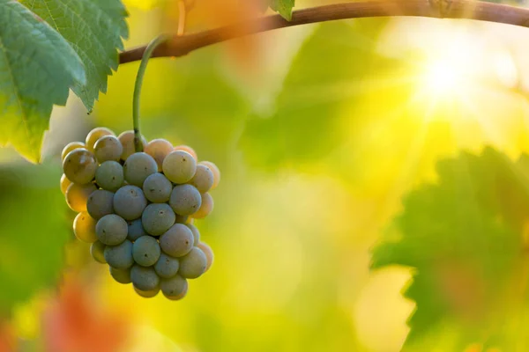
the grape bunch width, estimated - 2.6 inches
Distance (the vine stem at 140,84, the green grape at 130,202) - 2.3 inches
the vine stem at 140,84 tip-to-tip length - 2.2 inches
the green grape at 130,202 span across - 0.6 inches
